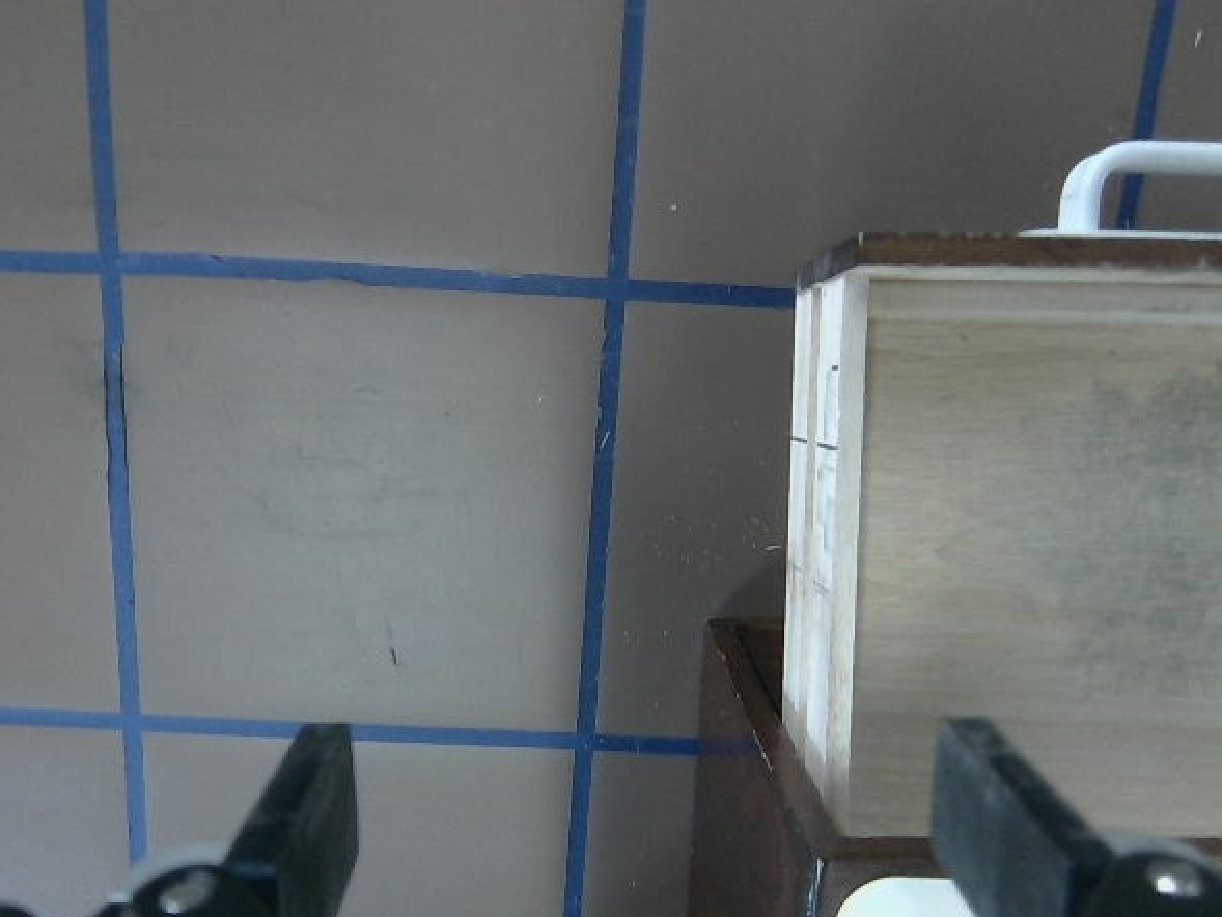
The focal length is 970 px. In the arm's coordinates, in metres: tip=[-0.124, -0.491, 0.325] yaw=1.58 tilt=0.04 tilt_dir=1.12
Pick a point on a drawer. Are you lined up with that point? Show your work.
Drawer: pixel (1013, 540)
Spot straight below the gripper: (590, 428)
Gap right in the image ≈ 0.157 m
Gap up in the image ≈ -0.028 m
Image right, in the arm's axes = (cos(yaw), sin(yaw)) = (cos(1.58), sin(1.58)) = (-0.009, 1.000)
Image up, in the arm's axes = (-sin(yaw), cos(yaw)) = (-1.000, -0.009)
Move = gap right * image right + gap up * image up = 0.157 * (-0.009, 1.000) + (-0.028) * (-1.000, -0.009) = (0.027, 0.157) m
New position = tip + move = (-0.124, -0.491) + (0.027, 0.157) = (-0.097, -0.334) m
Distance to move = sqrt(0.027^2 + 0.157^2) = 0.159 m
Lined up (within 0.02 m)? 0.159 >= 0.02, so no
